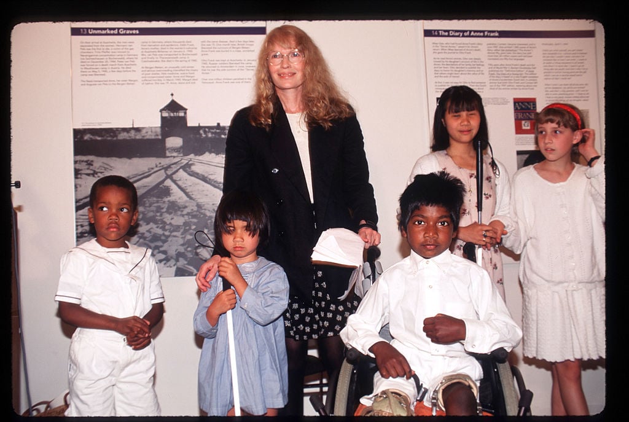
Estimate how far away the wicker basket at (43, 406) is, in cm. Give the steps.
Opposite edges: (21, 414), (68, 394)
True span: about 36.4 cm
Apparent span = sqrt((68 - 21)^2 + (414 - 394)^2) = 51 px
Focal length: about 520 px
Depth = focal length * true span / apparent span = 520 * 36.4 / 51 = 371.1 cm
